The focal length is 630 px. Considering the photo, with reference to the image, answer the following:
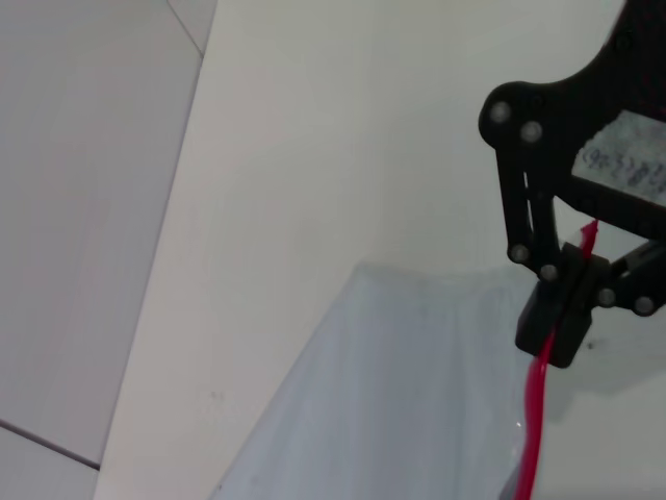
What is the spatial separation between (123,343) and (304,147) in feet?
0.625

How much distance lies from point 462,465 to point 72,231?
0.265 metres

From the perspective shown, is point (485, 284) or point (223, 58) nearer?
point (485, 284)

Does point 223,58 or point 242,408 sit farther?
point 223,58

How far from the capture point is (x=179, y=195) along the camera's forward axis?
0.503 m

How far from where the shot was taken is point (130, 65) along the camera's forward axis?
462 millimetres

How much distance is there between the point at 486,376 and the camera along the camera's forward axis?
0.347 meters

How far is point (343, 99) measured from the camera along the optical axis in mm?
483

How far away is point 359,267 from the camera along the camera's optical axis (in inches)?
16.05

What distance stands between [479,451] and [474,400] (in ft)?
0.089

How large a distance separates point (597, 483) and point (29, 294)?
311mm

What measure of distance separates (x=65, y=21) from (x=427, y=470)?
1.132ft

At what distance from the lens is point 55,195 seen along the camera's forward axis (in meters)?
0.382

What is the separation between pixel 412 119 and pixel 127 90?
0.204 metres

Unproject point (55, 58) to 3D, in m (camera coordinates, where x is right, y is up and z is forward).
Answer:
(-0.166, 0.119, 0.393)

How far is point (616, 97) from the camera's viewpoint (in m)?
0.133

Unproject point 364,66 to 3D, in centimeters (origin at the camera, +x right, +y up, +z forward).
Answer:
(3.0, 14.4, 49.2)

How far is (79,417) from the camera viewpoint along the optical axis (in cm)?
38.8

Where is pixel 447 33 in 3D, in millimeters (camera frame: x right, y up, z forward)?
(91, 163, 475)

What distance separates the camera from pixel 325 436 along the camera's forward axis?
36.5 centimetres
